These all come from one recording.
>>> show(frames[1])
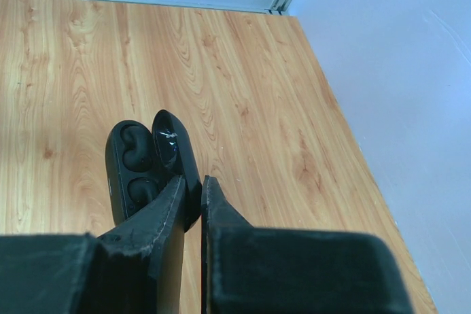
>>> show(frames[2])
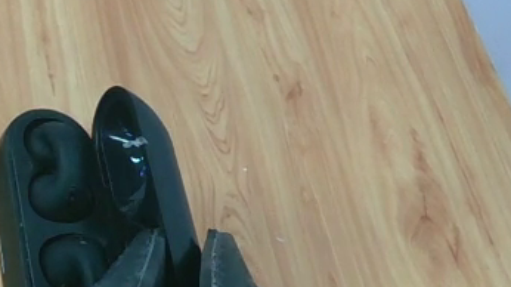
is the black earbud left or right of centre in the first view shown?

left

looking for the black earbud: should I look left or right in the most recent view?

left

